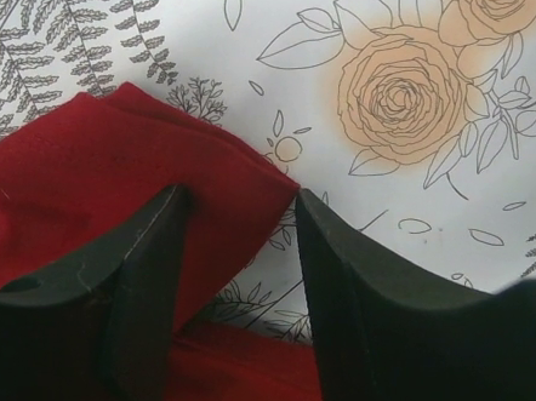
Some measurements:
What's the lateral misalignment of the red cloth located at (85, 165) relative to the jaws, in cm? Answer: left 4.6 centimeters
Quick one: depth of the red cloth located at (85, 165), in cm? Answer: 14.5 centimeters
